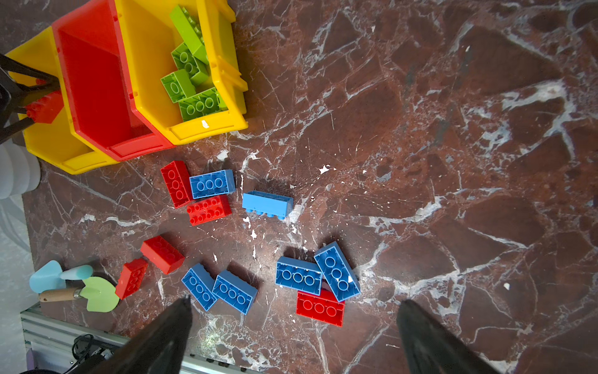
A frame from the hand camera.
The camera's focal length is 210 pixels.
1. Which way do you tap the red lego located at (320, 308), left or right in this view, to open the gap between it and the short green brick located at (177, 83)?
right
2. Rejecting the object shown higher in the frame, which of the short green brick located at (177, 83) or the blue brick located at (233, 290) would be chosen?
the blue brick
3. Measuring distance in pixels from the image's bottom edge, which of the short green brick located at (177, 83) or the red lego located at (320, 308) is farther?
the short green brick
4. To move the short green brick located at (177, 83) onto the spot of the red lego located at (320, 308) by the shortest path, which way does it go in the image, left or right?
right
